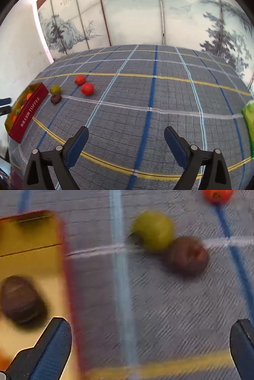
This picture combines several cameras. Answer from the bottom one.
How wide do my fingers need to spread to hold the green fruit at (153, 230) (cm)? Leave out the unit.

4

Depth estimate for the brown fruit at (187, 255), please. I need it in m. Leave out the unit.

0.23

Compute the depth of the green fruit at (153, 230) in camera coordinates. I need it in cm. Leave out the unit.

23

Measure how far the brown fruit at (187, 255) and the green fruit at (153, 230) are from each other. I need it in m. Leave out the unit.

0.03

